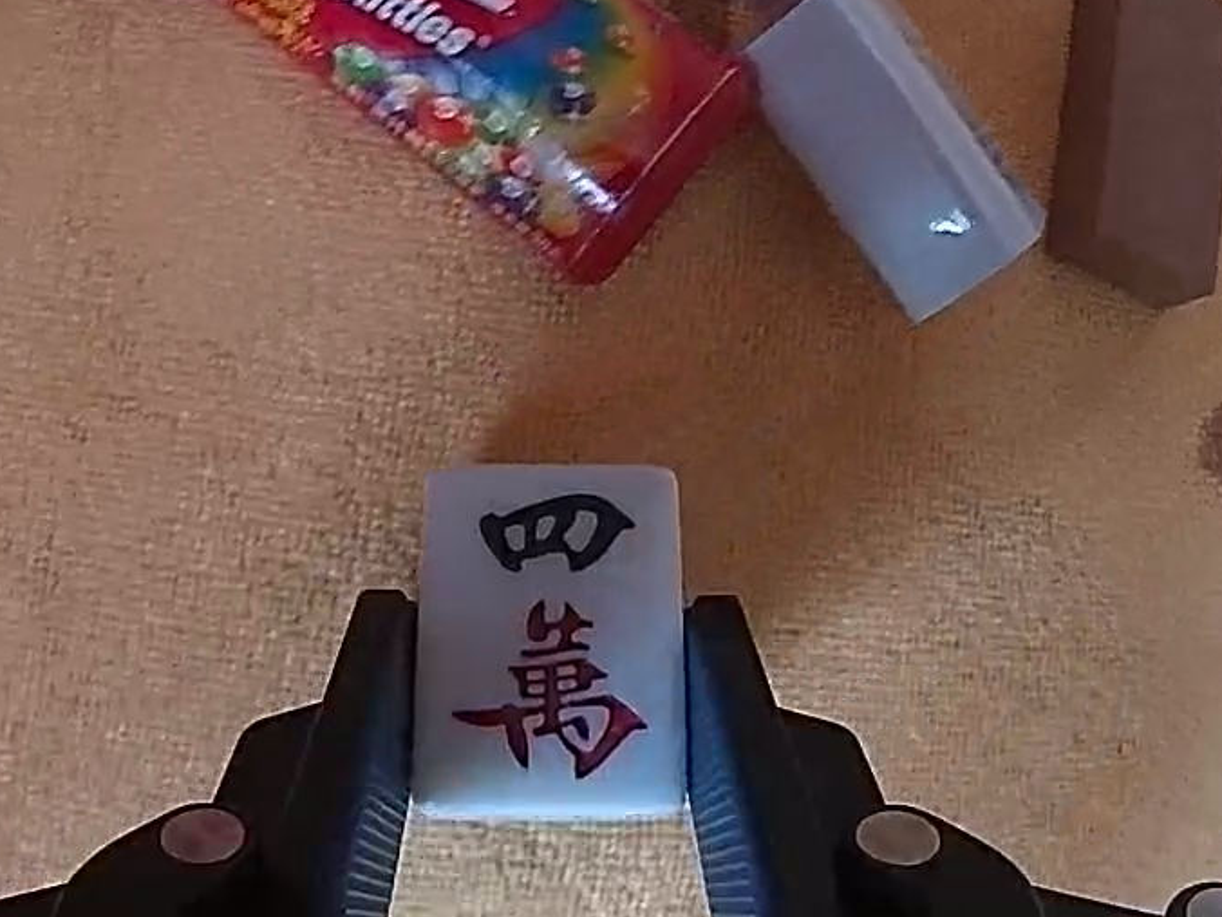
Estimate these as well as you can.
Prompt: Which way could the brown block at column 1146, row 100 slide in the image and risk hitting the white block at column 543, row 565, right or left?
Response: left

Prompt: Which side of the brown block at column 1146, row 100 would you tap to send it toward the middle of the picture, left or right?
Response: right

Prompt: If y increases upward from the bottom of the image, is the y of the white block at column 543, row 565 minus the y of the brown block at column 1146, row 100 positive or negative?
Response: negative

